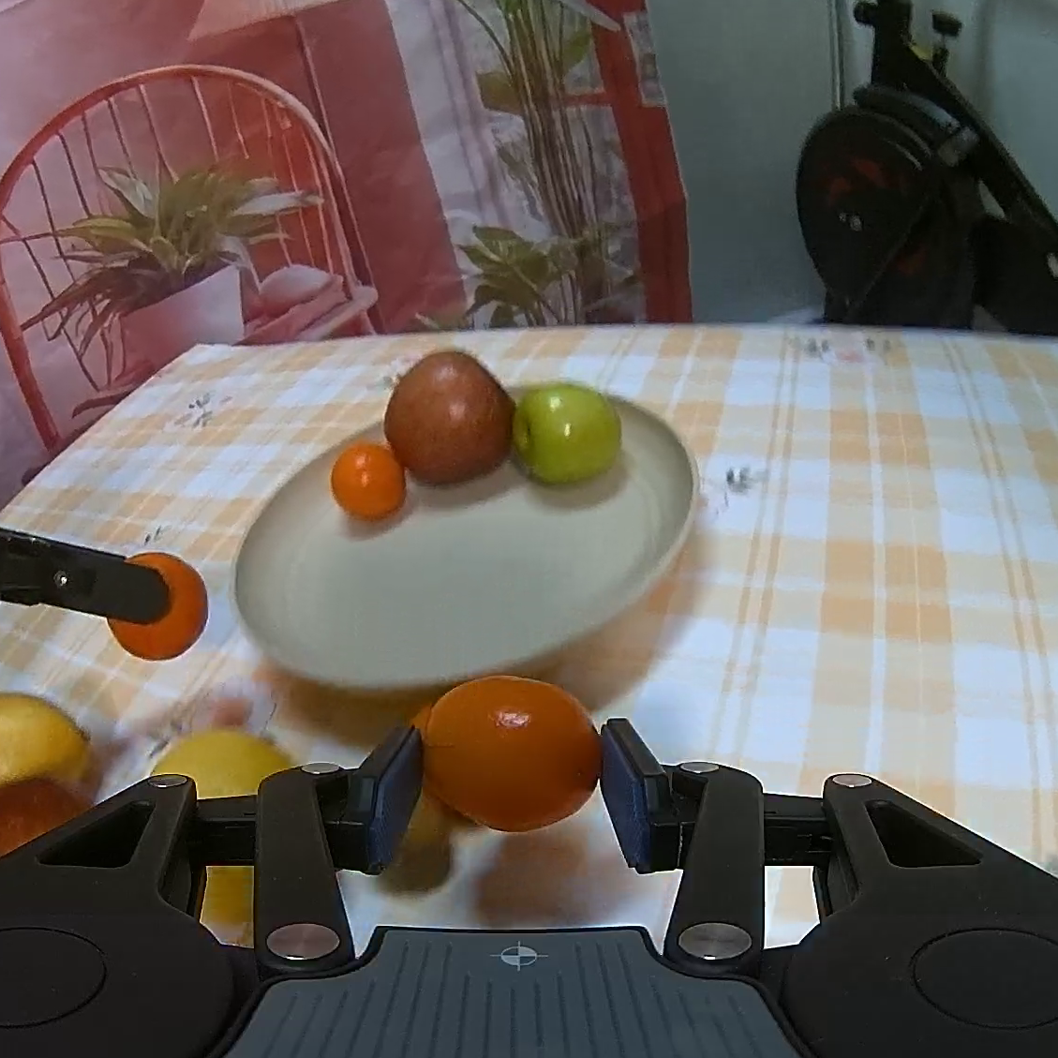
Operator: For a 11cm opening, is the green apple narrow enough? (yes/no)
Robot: yes
